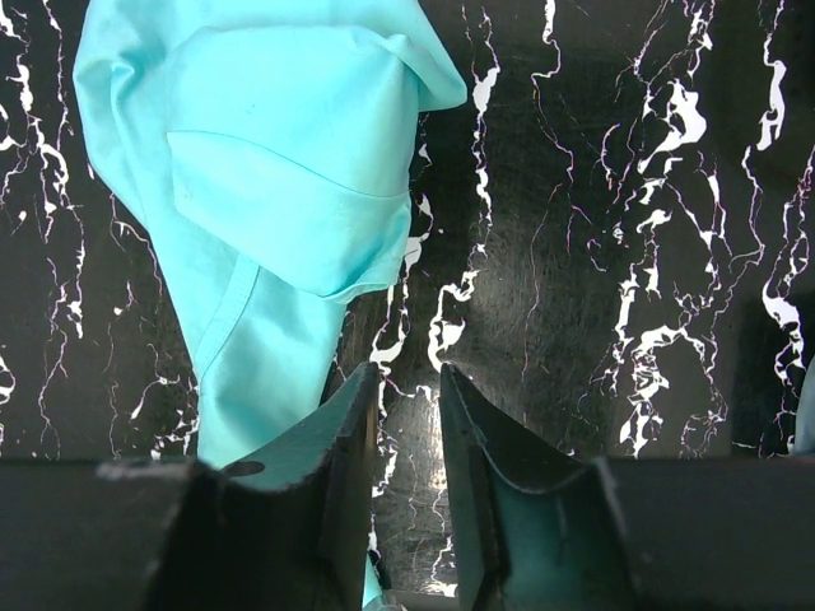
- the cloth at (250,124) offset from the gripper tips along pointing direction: 161 mm
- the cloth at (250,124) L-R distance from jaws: Left: 83 mm
